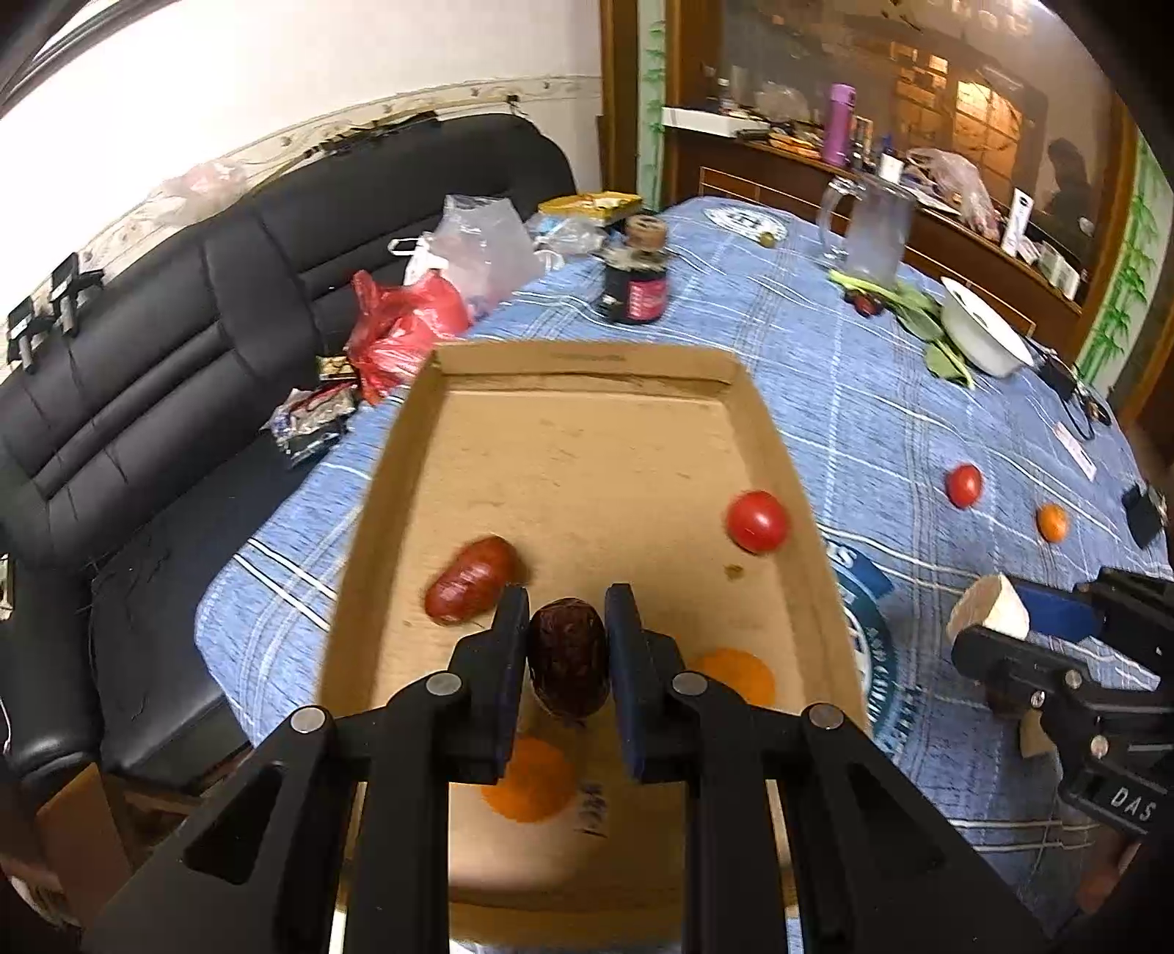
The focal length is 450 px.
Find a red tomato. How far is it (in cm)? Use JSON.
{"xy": [757, 521], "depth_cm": 20.4}
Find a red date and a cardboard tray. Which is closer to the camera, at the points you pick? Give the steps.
Red date: at (471, 579), depth ≈ 17.9 cm
Cardboard tray: at (587, 370), depth ≈ 28.6 cm
Depths: 17.9 < 28.6
Closer to the camera: red date
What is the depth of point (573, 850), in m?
0.129
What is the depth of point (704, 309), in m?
0.384
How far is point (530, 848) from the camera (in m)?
0.129
